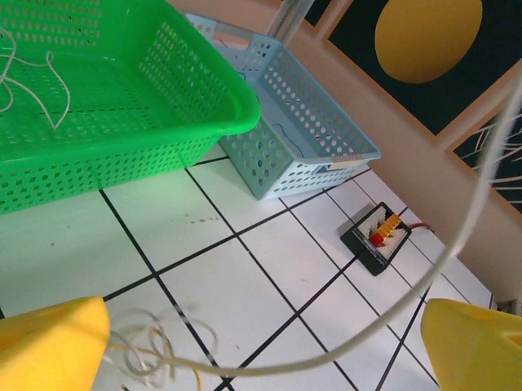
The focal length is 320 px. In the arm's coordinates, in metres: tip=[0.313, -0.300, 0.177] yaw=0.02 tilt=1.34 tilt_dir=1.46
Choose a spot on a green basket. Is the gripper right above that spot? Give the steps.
Green basket: at (157, 95)
Going straight down, the gripper lands: below the image
Gap right in the image: about -0.073 m
Gap up in the image: about 0.343 m
Image right, in the arm's axes = (cos(yaw), sin(yaw)) = (cos(0.02), sin(0.02)) = (1.000, 0.020)
Image up, in the arm's axes = (-sin(yaw), cos(yaw)) = (-0.020, 1.000)
Move = gap right * image right + gap up * image up = -0.073 * (1.000, 0.020) + 0.343 * (-0.020, 1.000) = (-0.080, 0.342) m
Goal = tip + move = (0.313, -0.300) + (-0.080, 0.342) = (0.233, 0.042) m
Length of the move = sqrt((-0.080)^2 + 0.342^2) = 0.351 m
Lined up (within 0.02 m)? 0.351 >= 0.02, so no
